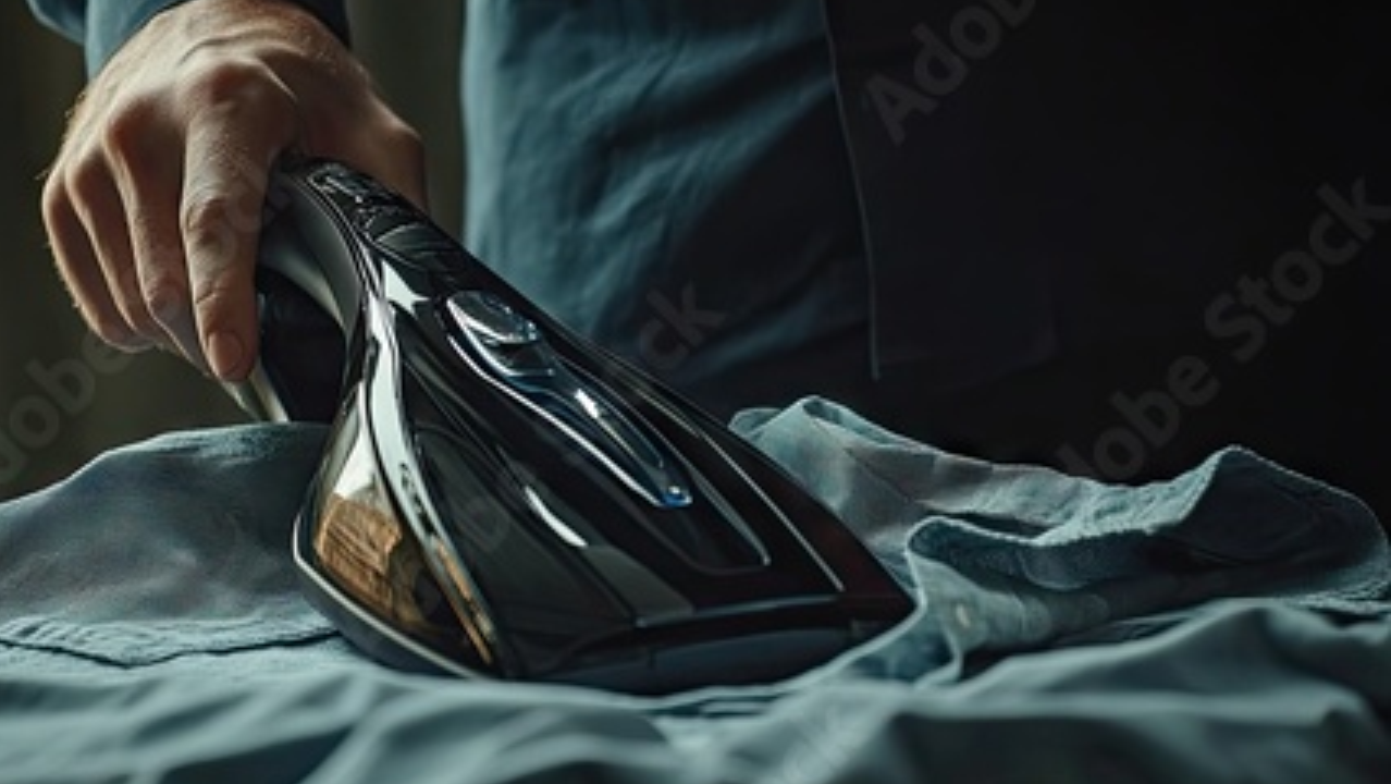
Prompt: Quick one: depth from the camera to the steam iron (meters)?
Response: 1.38 m.

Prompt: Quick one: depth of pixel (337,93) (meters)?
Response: 1.86 m.

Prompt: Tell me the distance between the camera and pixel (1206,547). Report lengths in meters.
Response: 1.43 m.

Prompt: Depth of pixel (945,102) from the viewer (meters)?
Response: 1.90 m.

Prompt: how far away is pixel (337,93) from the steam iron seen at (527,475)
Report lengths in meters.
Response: 0.53 m.

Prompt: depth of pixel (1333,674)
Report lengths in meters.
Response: 1.26 m.

